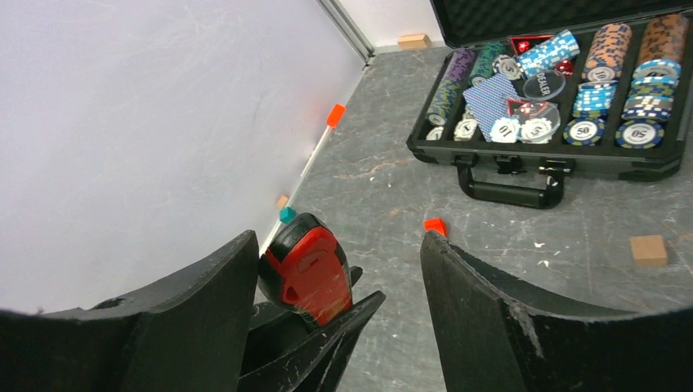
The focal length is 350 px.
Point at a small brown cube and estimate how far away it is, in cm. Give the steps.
Pixel: (648, 248)
Endpoints: (647, 236), (650, 266)
Size in pixels = √((650 - 647)² + (266 - 236)²) = 30 px
Actual size ≈ 3.1 cm
Depth = focal length · actual size / size in pixels = 350 · 3.1 / 30 = 36.2 cm
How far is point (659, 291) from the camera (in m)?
0.35
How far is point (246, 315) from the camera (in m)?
0.12
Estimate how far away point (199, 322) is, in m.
0.08
